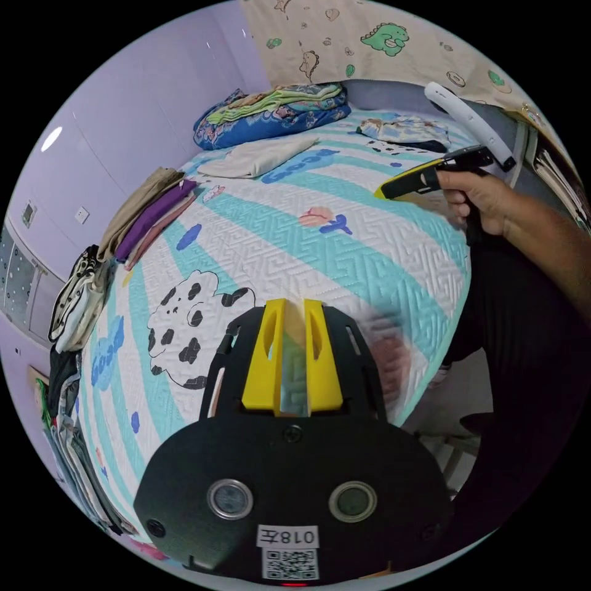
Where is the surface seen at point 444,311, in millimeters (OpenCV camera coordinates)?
(190, 15, 175)

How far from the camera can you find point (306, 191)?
321 mm

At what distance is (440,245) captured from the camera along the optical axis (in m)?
0.199

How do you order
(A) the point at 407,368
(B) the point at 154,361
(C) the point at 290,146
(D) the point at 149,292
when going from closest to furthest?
(A) the point at 407,368, (B) the point at 154,361, (D) the point at 149,292, (C) the point at 290,146

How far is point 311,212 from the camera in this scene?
0.283 meters

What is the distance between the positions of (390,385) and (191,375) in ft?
0.805

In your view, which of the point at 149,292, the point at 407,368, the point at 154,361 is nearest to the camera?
the point at 407,368

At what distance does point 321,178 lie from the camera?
338 millimetres

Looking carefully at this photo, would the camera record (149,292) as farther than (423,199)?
Yes

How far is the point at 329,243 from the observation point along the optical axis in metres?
0.237

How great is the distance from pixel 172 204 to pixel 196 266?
345 millimetres

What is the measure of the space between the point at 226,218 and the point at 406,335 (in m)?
0.399

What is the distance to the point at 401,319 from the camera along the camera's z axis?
173 mm

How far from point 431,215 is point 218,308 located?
37.7 cm

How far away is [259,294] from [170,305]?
18.7 cm

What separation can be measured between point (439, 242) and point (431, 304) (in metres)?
0.108

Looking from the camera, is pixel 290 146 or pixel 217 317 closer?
pixel 217 317

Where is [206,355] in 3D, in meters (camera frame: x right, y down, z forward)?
(-0.120, 0.073, 0.203)

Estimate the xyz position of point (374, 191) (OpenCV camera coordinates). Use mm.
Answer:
(150, -210, 278)

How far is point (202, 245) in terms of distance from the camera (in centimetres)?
32.3

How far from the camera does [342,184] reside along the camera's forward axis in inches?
12.19

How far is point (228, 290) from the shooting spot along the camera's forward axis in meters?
0.244

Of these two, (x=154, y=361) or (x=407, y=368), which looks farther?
(x=154, y=361)
